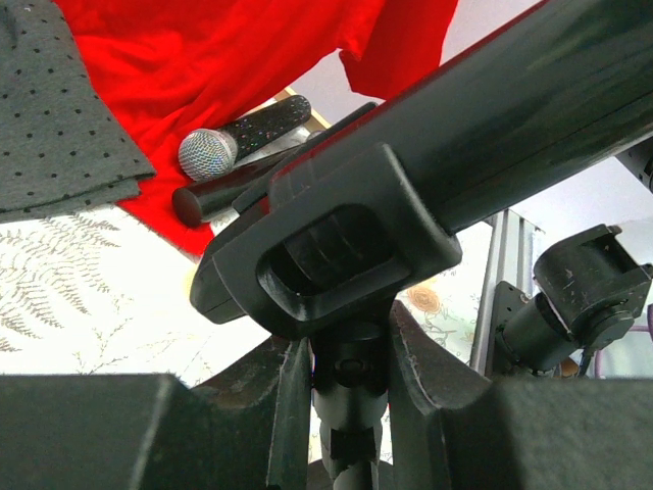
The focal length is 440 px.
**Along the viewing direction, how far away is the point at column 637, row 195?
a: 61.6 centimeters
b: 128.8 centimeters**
a: 61.6 centimeters

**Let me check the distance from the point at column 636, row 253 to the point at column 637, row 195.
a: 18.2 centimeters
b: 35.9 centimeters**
b: 35.9 centimeters

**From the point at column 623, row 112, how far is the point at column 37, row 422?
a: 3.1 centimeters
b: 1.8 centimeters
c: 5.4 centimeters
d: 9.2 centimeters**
d: 9.2 centimeters

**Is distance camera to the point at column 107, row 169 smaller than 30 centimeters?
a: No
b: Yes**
a: No

